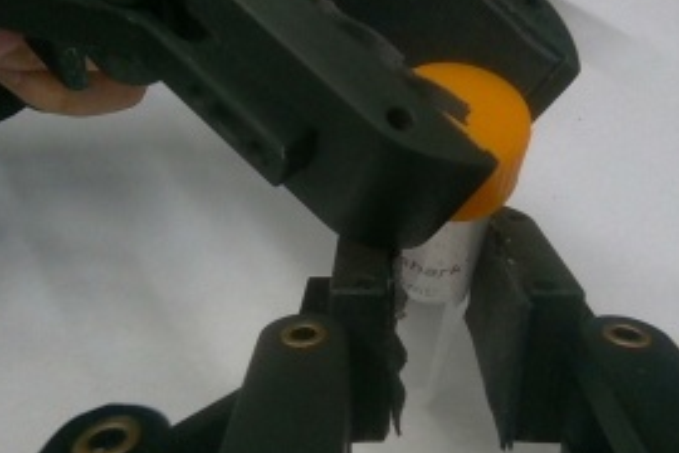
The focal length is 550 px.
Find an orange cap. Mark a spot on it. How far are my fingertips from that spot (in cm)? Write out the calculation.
Where the fingertips would meet: at (422, 252), depth ≈ 11.2 cm
Orange cap: at (496, 127), depth ≈ 8.0 cm
Forward = object depth − fingertip depth = 8.0 − 11.2 = -3.2 cm
Right of the fingertips ≈ 0.8 cm
Down from the fingertips ≈ -2.0 cm
Straight-line distance = √(forward² + right² + down²) = √((-3.2)² + 0.8² + (-2.0)²) = 3.9 cm
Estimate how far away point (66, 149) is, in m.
0.281
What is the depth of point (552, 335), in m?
0.075
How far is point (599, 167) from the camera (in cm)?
26.0
